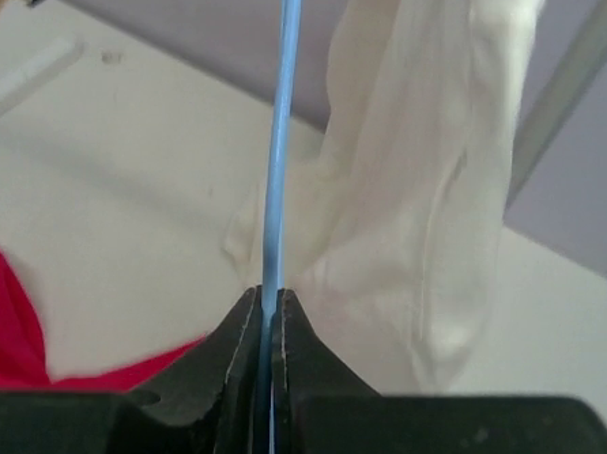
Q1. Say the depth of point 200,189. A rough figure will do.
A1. 63 cm

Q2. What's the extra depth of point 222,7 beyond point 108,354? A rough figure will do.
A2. 17 cm

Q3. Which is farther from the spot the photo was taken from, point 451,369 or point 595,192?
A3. point 595,192

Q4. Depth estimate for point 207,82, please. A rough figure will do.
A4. 73 cm

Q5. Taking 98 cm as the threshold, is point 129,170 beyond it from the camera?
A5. no

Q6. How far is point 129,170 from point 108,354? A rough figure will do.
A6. 23 cm

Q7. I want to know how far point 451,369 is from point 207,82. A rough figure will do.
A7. 59 cm

